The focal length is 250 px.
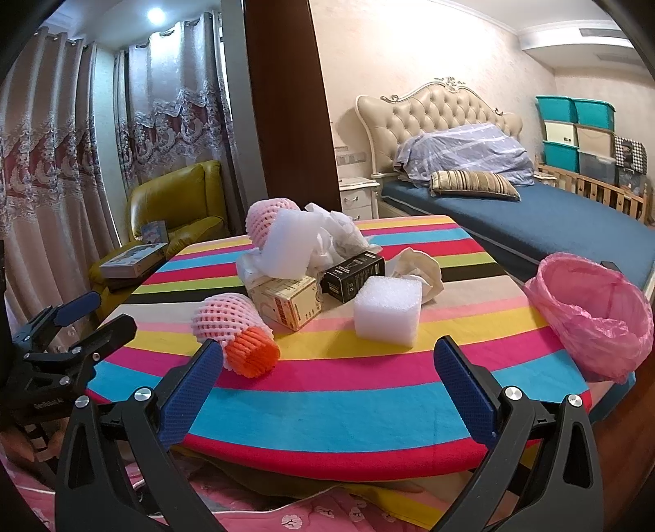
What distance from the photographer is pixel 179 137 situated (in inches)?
61.86

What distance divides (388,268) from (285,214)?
14.1 cm

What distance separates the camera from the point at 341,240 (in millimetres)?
373

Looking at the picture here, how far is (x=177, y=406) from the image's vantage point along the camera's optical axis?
6.5 centimetres

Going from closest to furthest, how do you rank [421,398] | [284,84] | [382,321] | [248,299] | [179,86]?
[421,398], [382,321], [248,299], [284,84], [179,86]

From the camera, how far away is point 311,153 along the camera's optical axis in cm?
85.8

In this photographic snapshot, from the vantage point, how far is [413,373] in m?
0.220

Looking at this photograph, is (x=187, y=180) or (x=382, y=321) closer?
(x=382, y=321)

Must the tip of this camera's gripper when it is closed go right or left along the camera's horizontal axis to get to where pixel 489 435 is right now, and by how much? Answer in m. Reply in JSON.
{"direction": "right", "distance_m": 0.049}

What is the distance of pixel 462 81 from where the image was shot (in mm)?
1799

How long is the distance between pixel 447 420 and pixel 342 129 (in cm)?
216.0

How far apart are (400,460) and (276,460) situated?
9.7 cm

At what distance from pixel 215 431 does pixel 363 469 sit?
5.33 inches

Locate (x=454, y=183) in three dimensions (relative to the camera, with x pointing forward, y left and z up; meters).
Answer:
(1.274, -0.715, 0.503)

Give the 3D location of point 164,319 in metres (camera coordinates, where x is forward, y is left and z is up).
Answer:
(0.362, 0.288, -0.085)

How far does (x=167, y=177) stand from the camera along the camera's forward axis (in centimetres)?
149.6

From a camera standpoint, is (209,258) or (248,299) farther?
(209,258)

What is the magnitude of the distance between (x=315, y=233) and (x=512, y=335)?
26.9 centimetres

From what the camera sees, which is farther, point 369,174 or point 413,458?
point 369,174

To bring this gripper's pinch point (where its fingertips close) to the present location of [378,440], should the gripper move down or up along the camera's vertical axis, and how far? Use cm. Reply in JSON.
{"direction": "down", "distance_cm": 9.8}

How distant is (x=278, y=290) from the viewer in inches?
11.77

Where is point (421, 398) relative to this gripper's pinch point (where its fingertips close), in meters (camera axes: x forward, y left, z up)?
(0.064, -0.080, -0.077)

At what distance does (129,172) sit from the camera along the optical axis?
5.085 ft

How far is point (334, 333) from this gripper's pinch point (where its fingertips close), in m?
0.166

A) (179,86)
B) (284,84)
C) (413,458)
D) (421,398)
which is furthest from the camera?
(179,86)

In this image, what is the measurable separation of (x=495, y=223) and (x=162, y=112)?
243.5cm

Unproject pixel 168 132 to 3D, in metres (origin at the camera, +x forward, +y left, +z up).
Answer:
(1.535, 1.336, 1.137)
